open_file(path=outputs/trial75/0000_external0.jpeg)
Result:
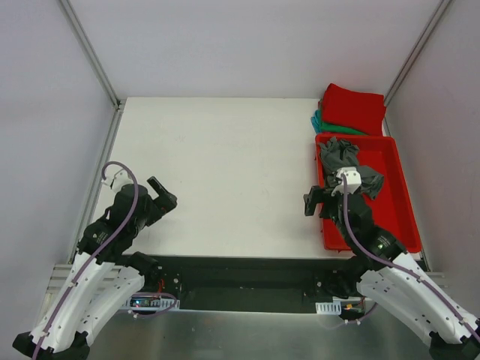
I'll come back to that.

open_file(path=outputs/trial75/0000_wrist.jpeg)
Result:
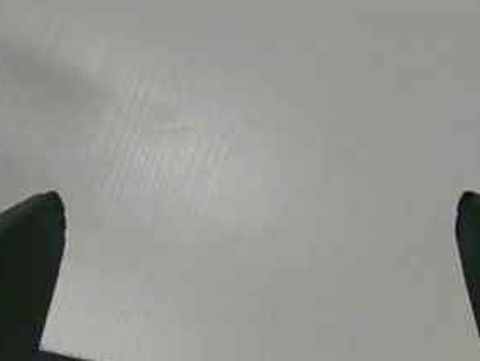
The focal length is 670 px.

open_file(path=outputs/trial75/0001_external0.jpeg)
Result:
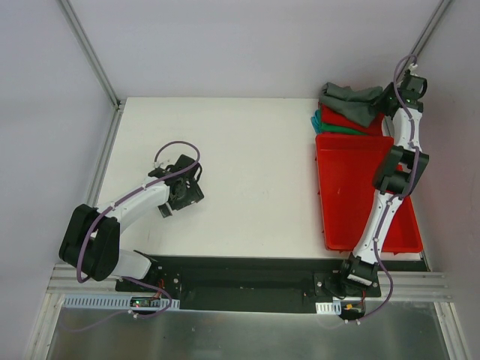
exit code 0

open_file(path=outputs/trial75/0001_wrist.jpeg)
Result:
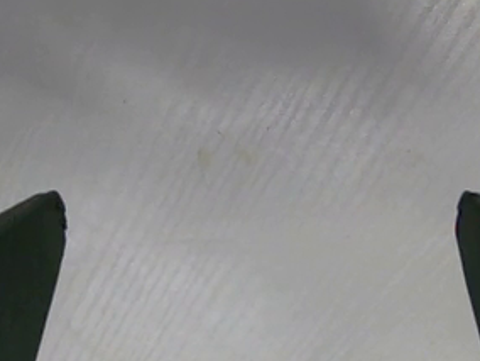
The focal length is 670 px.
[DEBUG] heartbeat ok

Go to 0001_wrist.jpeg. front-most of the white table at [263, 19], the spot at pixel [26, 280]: The spot at pixel [26, 280]
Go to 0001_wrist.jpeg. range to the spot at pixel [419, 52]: 166 mm
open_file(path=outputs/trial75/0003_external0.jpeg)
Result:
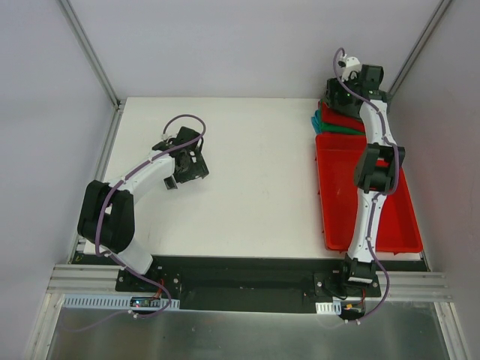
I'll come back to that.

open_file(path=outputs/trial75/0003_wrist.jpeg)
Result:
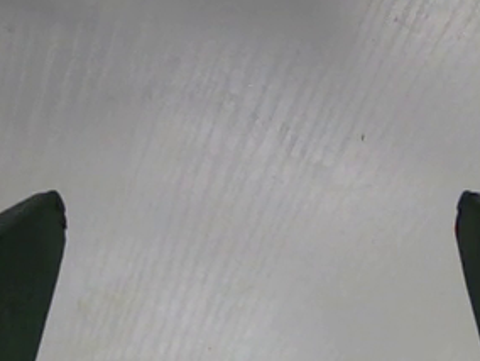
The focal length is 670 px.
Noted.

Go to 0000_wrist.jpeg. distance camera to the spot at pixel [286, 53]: 325 mm
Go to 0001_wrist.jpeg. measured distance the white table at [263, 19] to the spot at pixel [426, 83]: 46 mm
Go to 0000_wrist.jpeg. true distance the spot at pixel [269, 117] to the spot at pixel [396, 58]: 81 mm
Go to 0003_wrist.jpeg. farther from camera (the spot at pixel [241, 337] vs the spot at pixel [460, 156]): The spot at pixel [241, 337]
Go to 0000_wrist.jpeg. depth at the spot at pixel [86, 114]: 291 mm
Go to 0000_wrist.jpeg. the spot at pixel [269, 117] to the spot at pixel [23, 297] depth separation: 200 mm
